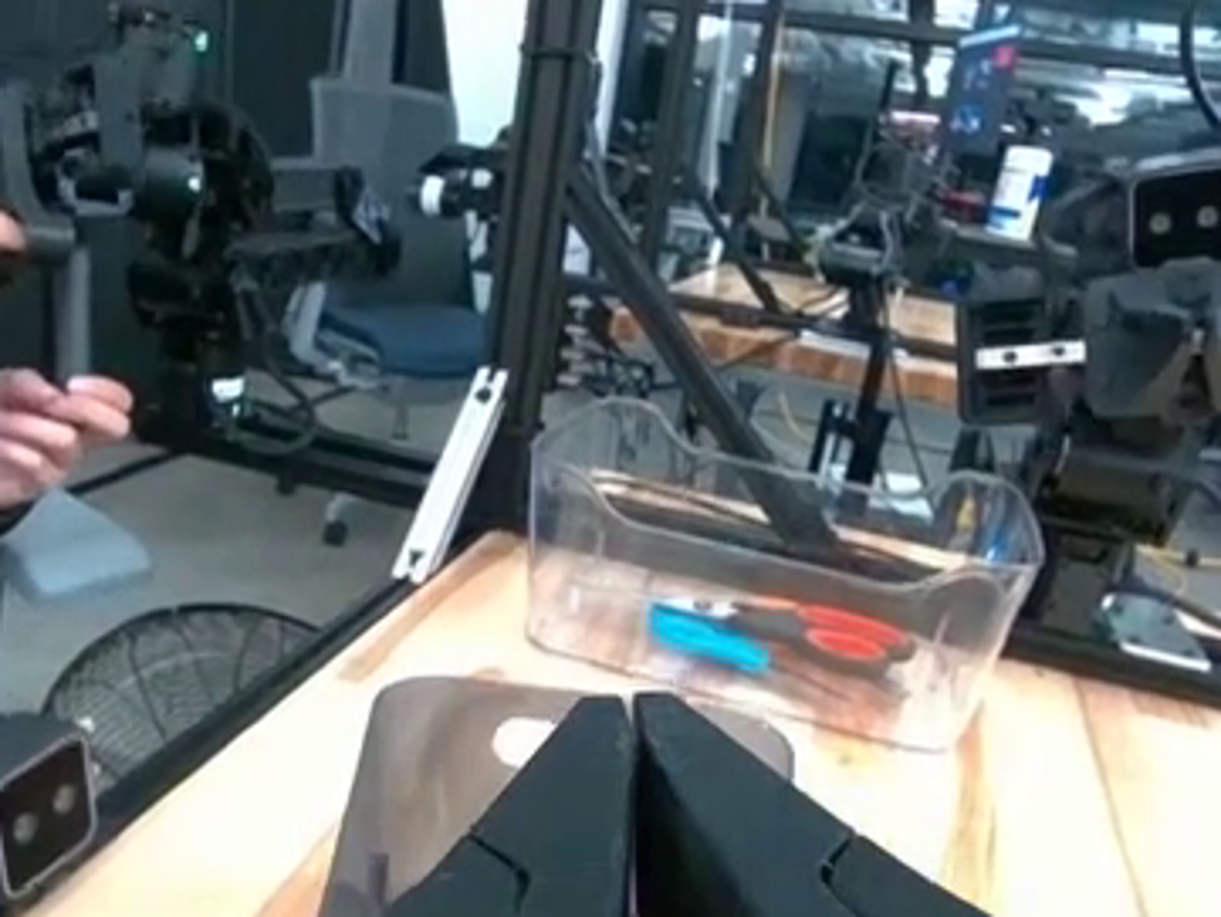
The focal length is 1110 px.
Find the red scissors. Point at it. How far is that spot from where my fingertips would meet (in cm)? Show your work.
Where the fingertips would meet: pixel (655, 762), depth ≈ 10.9 cm
Red scissors: pixel (840, 641), depth ≈ 54.2 cm
Ahead = object depth − fingertip depth = 54.2 − 10.9 = 43.3 cm
Right of the fingertips ≈ 13.3 cm
Down from the fingertips ≈ 1.4 cm
Distance = √(ahead² + right² + down²) = √(43.3² + 13.3² + 1.4²) = 45.3 cm
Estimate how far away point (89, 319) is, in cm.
70.0
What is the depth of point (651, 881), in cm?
9.3
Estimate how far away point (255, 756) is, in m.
0.46
